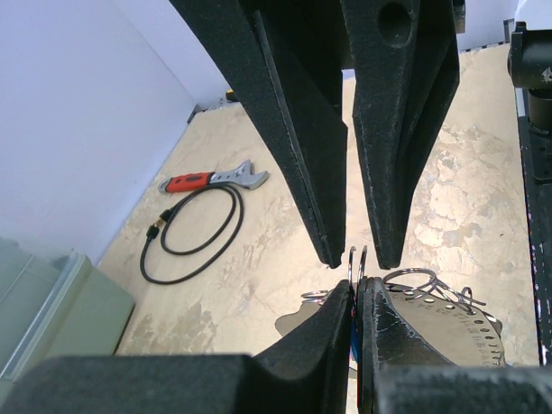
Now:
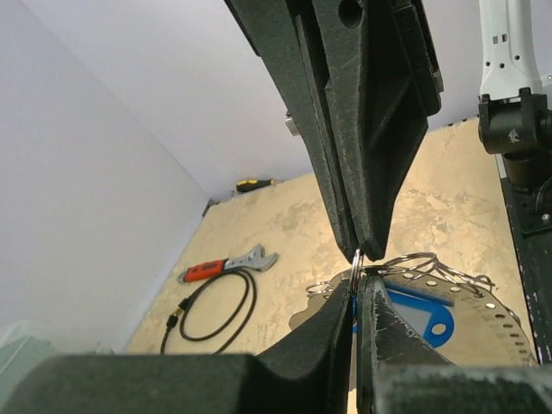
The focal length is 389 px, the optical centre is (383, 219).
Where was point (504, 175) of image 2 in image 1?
[523, 113]
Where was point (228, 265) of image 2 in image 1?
[214, 179]
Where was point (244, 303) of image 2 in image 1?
[230, 221]
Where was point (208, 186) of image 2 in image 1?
[195, 90]
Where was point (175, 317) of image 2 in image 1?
[156, 227]
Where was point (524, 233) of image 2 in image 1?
[537, 179]
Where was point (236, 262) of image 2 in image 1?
[223, 177]
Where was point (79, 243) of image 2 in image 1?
[49, 138]
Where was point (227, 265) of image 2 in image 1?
[213, 179]
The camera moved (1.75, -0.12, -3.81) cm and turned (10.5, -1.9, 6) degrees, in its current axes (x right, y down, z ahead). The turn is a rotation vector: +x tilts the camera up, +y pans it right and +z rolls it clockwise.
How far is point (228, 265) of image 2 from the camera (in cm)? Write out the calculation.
Same point in image 1: (214, 179)
Lens distortion: small
With the camera's turn undone = (214, 179) rotated by (-10.5, 1.9, -6) degrees = (229, 267)
Parallax in y = 267 − 265 = 2 px, too small to triangulate
Depth by eye ≈ 73.6 cm
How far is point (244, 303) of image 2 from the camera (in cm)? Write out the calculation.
Same point in image 1: (230, 221)
Lens distortion: small
With the camera's turn undone = (230, 221) rotated by (-10.5, 1.9, -6) degrees = (246, 308)
Parallax in y = 308 − 303 = 5 px, too small to triangulate
Depth by eye ≈ 65.2 cm
